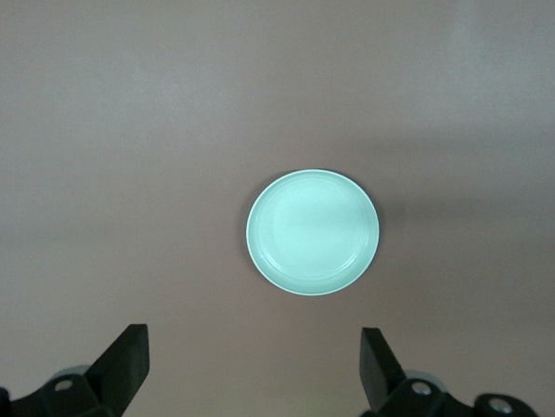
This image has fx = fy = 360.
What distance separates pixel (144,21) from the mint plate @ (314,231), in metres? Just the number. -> 0.390
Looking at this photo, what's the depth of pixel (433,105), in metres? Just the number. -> 0.521
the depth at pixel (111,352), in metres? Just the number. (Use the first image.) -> 0.124
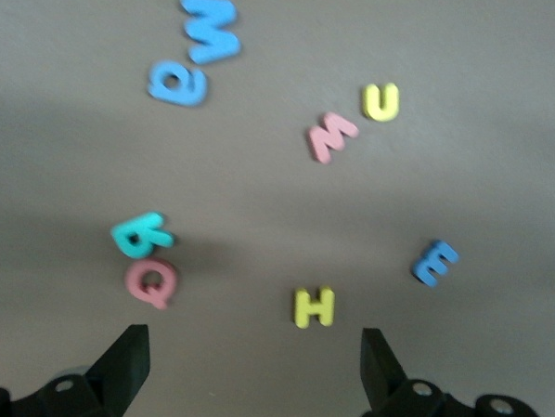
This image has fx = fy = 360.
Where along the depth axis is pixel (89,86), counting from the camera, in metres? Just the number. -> 0.223
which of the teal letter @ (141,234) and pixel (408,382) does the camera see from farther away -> teal letter @ (141,234)
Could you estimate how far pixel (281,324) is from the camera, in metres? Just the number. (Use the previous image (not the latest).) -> 0.610
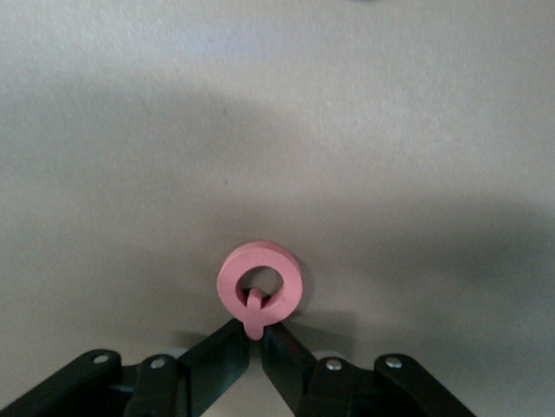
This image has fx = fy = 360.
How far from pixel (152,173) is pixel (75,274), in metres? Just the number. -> 0.053
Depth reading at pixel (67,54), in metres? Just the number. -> 0.126
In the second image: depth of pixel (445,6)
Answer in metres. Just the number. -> 0.255
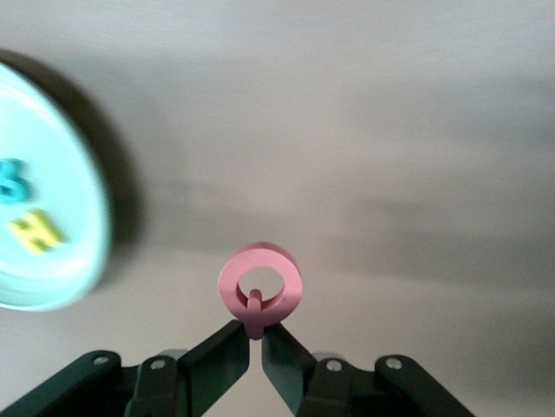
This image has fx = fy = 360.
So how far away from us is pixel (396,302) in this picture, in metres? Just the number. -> 0.261
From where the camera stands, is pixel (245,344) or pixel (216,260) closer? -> pixel (245,344)
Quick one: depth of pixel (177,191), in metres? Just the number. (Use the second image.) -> 0.250
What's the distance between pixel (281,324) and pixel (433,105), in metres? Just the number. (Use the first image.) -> 0.421
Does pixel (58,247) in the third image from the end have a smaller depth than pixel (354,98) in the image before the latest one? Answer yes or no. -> no
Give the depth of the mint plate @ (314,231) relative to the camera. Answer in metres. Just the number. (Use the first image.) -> 0.565
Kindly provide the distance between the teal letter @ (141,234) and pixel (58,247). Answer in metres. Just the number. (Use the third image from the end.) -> 0.057
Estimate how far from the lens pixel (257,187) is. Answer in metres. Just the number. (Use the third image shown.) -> 0.137
